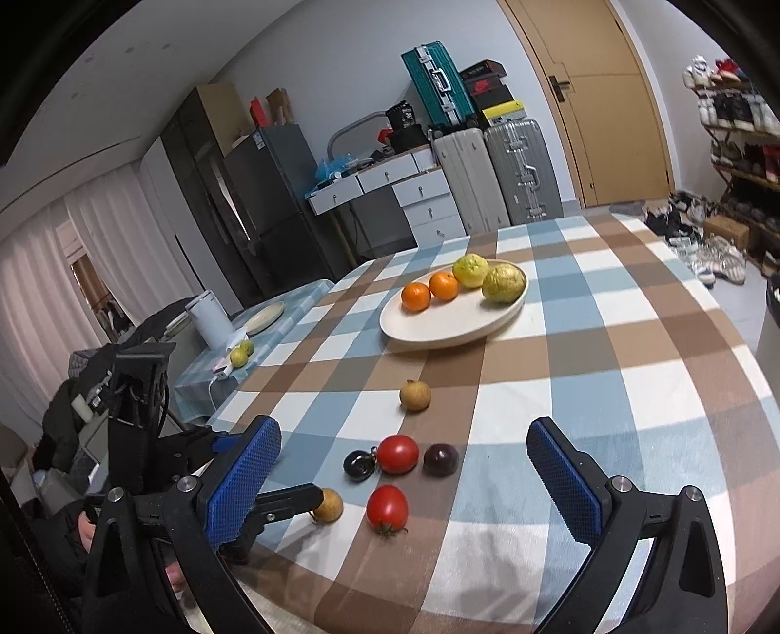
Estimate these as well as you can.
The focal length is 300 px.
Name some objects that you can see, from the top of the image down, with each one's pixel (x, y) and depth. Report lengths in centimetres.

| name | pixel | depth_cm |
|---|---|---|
| silver suitcase | [518, 151] | 143.2 |
| silver suitcase | [464, 158] | 156.8 |
| black refrigerator | [272, 170] | 188.1 |
| white desk | [421, 189] | 177.3 |
| orange fruit | [443, 286] | 40.4 |
| orange fruit | [416, 297] | 41.1 |
| white oval plate | [469, 317] | 36.7 |
| white oval plate | [259, 322] | 100.6 |
| small brown fruit | [415, 396] | 26.2 |
| red tomato | [397, 454] | 21.0 |
| dark purple grape | [440, 460] | 19.7 |
| dark purple grape | [359, 465] | 22.0 |
| red tomato | [387, 510] | 17.2 |

